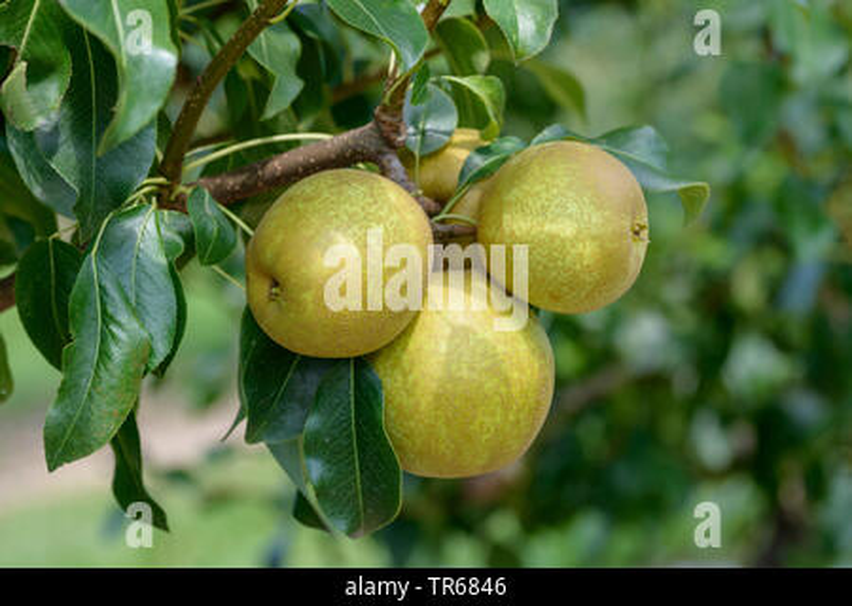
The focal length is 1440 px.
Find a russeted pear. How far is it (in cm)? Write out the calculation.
Location: (464, 381)
Edges: (447, 476), (483, 275)
Span in pixels = √((483 - 447)² + (476 - 275)²) = 204 px
Real span ≈ 7.4 cm
Distance from the camera = focal length · real span / span in pixels = 1440 · 7.4 / 204 = 52.2 cm
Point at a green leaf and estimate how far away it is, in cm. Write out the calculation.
Location: (95, 366)
Edges: (76, 459), (106, 224)
Span in pixels = √((106 - 76)² + (459 - 224)²) = 237 px
Real span ≈ 8.0 cm
Distance from the camera = focal length · real span / span in pixels = 1440 · 8.0 / 237 = 48.6 cm
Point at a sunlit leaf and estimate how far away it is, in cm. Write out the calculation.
Location: (351, 451)
Edges: (341, 360), (360, 534)
Span in pixels = √((360 - 341)² + (534 - 360)²) = 175 px
Real span ≈ 6.4 cm
Distance from the camera = focal length · real span / span in pixels = 1440 · 6.4 / 175 = 52.7 cm
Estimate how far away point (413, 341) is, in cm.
52.0
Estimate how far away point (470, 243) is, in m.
0.55
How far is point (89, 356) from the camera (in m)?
0.48
